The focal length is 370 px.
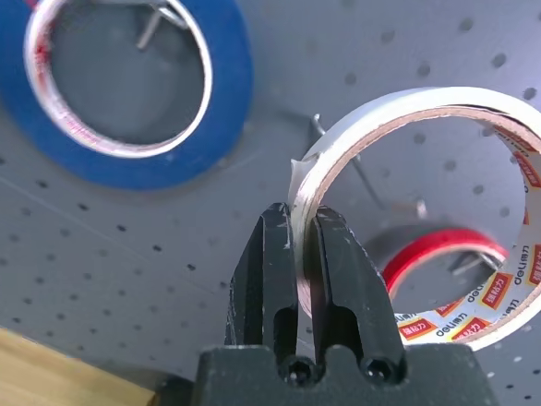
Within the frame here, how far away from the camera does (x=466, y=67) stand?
174mm

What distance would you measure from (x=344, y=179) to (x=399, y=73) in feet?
0.200

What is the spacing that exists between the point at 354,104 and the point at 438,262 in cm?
11.9

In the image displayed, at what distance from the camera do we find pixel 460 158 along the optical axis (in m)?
0.197

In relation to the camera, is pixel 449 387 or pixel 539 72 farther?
pixel 539 72

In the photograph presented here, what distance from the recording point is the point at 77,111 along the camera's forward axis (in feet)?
0.598

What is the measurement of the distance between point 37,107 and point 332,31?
144 mm

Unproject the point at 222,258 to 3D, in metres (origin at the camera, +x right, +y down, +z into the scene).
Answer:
(-0.031, 0.035, 0.233)

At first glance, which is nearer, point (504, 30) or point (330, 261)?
point (330, 261)

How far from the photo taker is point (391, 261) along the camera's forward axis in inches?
8.99

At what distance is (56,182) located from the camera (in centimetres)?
20.7

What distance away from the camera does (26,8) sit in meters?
0.152

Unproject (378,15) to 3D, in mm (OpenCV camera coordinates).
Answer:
(49, -85, 163)

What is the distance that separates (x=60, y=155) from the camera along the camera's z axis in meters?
0.185

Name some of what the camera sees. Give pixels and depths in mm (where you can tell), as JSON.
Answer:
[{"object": "wire hook", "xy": [421, 209]}, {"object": "red tape roll", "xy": [430, 252], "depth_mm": 213}]

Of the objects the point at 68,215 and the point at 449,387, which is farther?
the point at 68,215

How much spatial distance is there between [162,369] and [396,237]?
0.205 m

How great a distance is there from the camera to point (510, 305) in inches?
5.03
